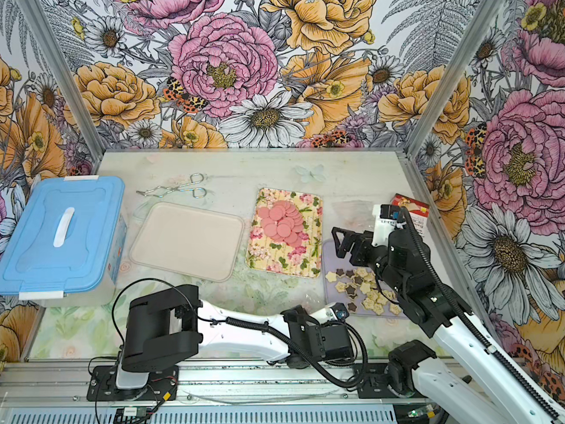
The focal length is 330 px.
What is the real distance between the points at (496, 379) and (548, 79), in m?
0.646
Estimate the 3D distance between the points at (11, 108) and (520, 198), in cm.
126.7
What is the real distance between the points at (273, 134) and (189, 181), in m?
0.358
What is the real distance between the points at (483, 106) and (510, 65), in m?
0.121
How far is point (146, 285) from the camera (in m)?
0.915
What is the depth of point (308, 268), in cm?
93.9
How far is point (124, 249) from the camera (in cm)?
97.1
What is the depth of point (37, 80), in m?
0.911
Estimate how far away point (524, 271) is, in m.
0.787
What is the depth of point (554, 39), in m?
0.708
